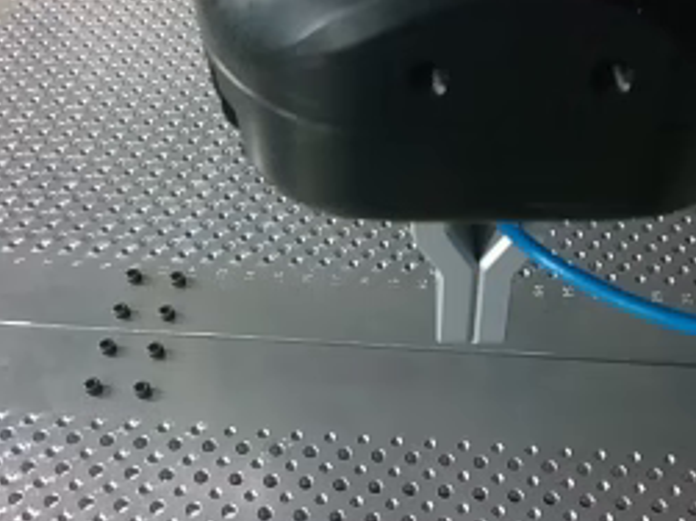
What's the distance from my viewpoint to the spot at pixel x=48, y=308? From the lens, the spot at pixel x=48, y=308 is about 57.8 cm away.
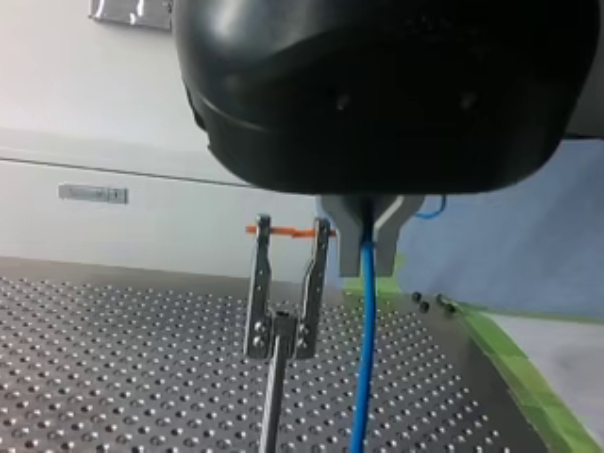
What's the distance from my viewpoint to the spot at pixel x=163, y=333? From the lens, the spot at pixel x=163, y=333 is about 50.1 cm away.
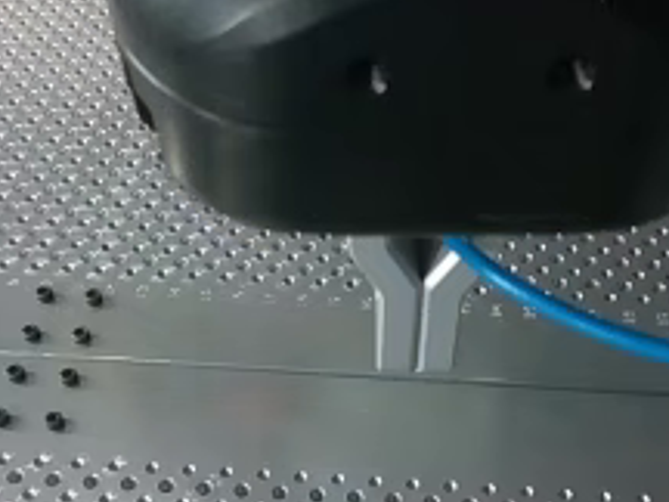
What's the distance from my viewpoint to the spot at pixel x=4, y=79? From the lens, the spot at pixel x=4, y=79 is about 73.8 cm away.
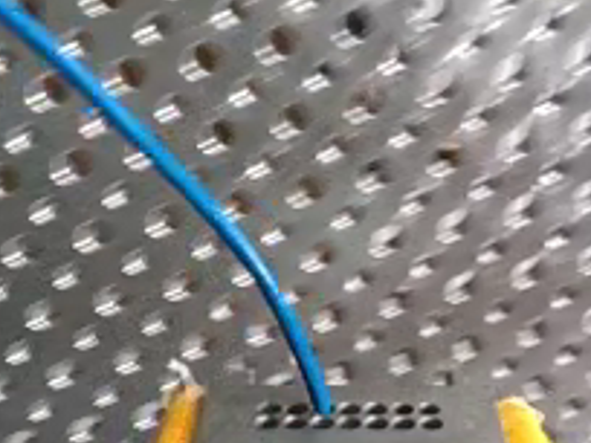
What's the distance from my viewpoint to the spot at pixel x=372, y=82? From the lens, the spot at pixel x=372, y=82 is about 22.0 cm away.
